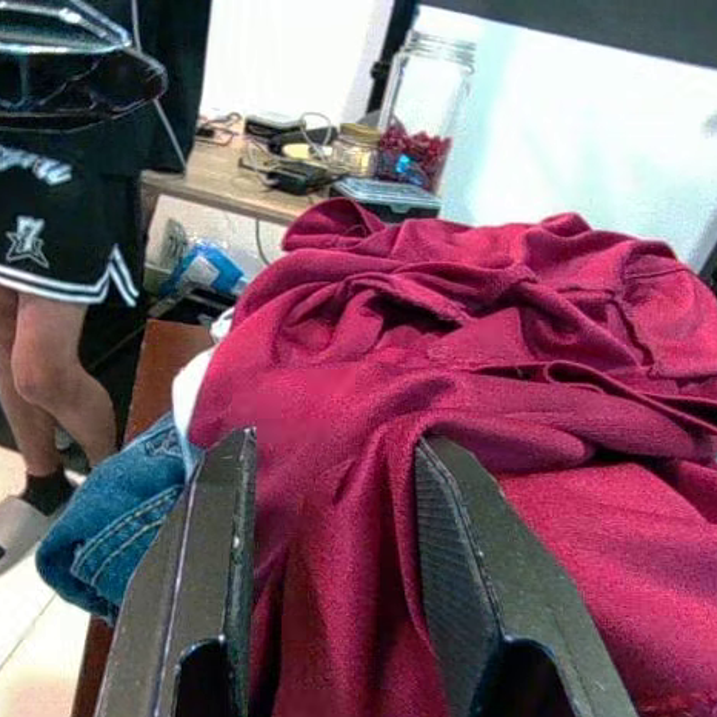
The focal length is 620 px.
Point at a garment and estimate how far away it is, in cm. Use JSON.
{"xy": [51, 223], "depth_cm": 86.3}
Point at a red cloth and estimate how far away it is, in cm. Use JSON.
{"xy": [556, 345], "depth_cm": 21.7}
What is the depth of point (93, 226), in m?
0.877
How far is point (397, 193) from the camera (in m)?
0.931
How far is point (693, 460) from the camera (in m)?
0.154
